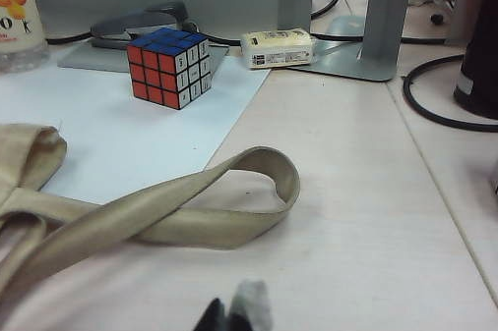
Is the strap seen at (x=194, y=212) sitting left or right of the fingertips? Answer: Hmm, left.
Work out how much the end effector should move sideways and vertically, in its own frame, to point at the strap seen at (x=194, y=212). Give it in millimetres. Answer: Move the gripper 41 millimetres left and 112 millimetres down.
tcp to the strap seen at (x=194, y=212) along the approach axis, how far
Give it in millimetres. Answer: Something like 154 millimetres.
